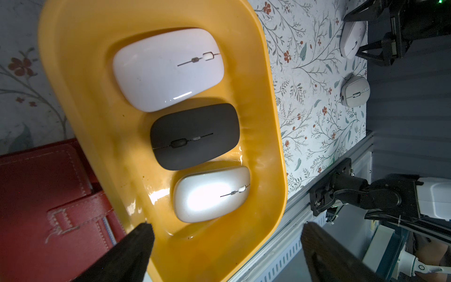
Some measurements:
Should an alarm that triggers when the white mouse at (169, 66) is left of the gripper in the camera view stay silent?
no
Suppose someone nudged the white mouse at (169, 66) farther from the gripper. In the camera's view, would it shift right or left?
left
